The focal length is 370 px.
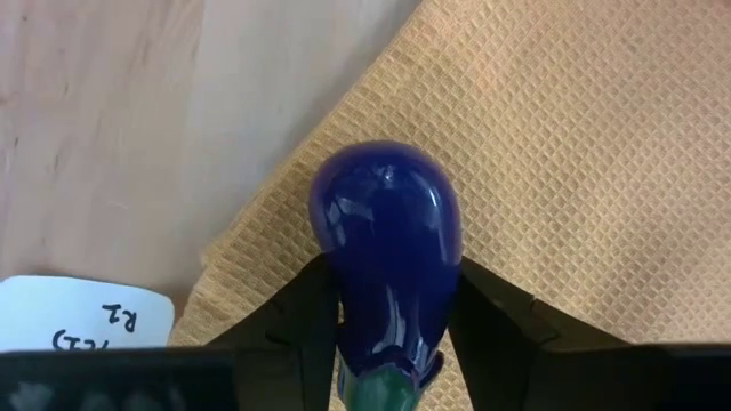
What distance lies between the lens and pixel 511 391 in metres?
0.07

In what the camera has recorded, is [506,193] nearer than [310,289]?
No

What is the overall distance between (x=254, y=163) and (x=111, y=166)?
0.04m

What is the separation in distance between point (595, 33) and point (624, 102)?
2.3 centimetres

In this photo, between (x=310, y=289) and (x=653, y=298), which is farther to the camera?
(x=653, y=298)

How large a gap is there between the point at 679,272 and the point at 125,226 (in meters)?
0.17

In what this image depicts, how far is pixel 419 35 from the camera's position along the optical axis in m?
0.10

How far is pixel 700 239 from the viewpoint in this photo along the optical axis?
0.396 ft

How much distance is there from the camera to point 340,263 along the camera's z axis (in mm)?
88

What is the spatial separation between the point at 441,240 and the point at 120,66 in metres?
0.10

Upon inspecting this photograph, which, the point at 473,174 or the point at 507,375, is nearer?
the point at 507,375

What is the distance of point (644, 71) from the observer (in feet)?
0.37

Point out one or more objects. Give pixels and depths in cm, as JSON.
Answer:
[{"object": "orange cloth", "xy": [548, 160], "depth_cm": 11.3}, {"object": "purple eggplant", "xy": [386, 257], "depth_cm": 8.4}, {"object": "white label", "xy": [79, 325], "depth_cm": 10.6}]

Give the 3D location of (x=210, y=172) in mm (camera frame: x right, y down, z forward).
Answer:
(-44, -8, 107)

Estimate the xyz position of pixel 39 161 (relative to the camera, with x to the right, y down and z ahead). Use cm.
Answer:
(-9.0, -1.1, 10.2)

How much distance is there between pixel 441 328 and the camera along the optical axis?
0.298 ft

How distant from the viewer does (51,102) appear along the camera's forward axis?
10.1 cm

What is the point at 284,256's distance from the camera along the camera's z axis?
0.10 metres
